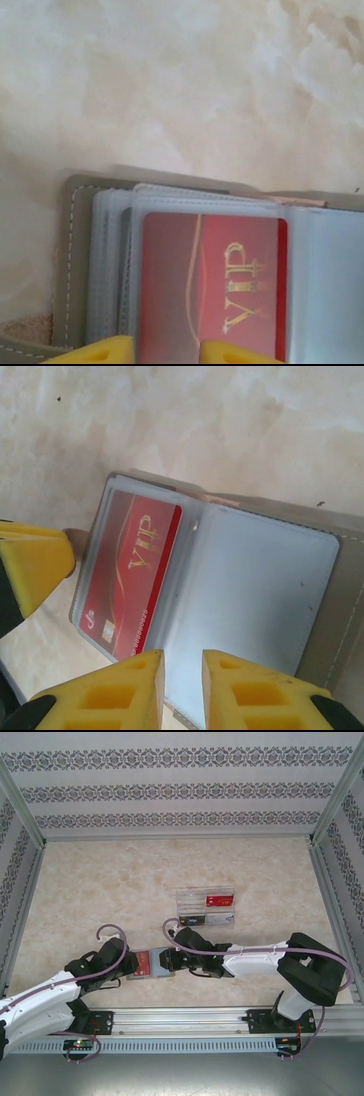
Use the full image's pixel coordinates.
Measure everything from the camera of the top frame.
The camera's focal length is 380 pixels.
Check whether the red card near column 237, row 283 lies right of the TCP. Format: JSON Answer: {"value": true}
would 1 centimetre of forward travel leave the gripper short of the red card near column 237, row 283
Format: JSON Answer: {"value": true}
